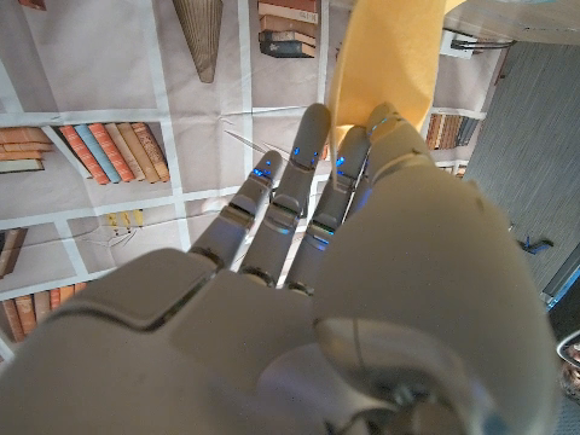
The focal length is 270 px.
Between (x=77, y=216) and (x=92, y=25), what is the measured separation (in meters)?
0.29

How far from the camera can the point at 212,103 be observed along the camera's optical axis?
498 millimetres

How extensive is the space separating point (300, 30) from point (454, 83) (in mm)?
535

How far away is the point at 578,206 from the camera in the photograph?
1459 mm

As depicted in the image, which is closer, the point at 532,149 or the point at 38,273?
the point at 38,273

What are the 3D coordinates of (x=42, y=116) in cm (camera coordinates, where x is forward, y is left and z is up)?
(41.0, 36.1, 13.6)

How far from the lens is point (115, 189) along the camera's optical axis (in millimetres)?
496

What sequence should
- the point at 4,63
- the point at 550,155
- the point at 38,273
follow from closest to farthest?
the point at 4,63
the point at 38,273
the point at 550,155

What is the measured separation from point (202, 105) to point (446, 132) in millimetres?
756

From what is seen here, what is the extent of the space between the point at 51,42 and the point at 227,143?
0.882ft

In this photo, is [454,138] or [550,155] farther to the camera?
[550,155]

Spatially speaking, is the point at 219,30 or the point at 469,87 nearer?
the point at 219,30

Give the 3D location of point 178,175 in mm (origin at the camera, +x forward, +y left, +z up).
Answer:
(531, 216, 74)

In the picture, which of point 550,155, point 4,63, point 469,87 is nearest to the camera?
point 4,63

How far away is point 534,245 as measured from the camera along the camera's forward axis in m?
1.66

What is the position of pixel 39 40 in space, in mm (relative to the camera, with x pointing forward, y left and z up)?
(373, 332, 216)

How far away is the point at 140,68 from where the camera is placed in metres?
0.43

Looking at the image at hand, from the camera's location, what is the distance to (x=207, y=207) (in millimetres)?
587

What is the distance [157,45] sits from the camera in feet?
1.40

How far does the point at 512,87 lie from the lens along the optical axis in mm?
1641

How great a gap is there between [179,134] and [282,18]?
0.27 meters

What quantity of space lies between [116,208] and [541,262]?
88.90 inches

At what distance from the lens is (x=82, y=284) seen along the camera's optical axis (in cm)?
55.5
